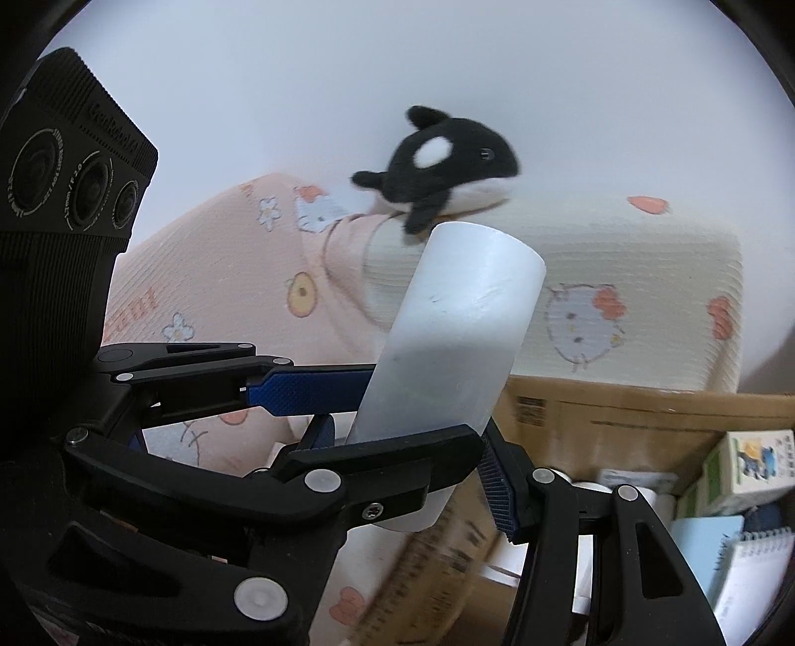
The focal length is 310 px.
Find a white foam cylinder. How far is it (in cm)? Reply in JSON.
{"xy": [459, 328], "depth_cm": 9.4}
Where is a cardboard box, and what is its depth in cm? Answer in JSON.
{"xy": [581, 429], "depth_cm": 19.1}
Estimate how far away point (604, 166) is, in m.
0.312
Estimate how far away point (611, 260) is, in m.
0.280
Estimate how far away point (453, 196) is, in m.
0.308
